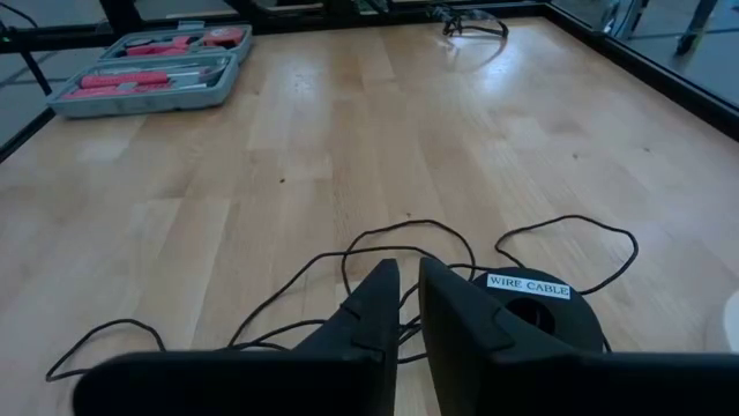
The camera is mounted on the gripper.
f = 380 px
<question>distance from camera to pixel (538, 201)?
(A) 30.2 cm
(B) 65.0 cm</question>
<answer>A</answer>
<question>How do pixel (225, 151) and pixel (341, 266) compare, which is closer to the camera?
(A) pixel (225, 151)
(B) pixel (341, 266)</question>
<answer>B</answer>
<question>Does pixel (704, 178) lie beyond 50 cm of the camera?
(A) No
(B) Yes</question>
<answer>A</answer>
